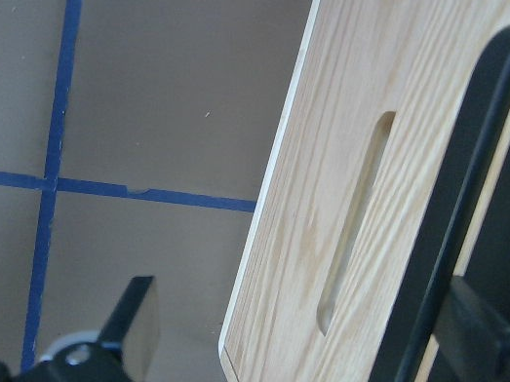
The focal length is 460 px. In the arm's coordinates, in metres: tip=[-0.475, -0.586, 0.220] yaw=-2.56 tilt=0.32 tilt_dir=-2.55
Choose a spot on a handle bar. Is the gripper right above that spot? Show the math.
Handle bar: pixel (487, 140)
Going straight down, the gripper lands at: (193, 174)
Error right in the picture ≈ 0.038 m
Error up in the picture ≈ 0.054 m
Picture right, in the arm's axes = (cos(yaw), sin(yaw)) = (cos(-2.56), sin(-2.56)) = (-0.836, -0.549)
Picture up, in the arm's axes = (-sin(yaw), cos(yaw)) = (0.549, -0.836)
Move = error right × picture right + error up × picture up = 0.038 × (-0.836, -0.549) + 0.054 × (0.549, -0.836) = (-0.002, -0.066) m
New position = tip + move = (-0.475, -0.586) + (-0.002, -0.066) = (-0.477, -0.652) m
Distance to move = √((-0.002)² + (-0.066)²) = 0.066 m
Lined up (within 0.02 m)? 0.066 ≥ 0.02, so no
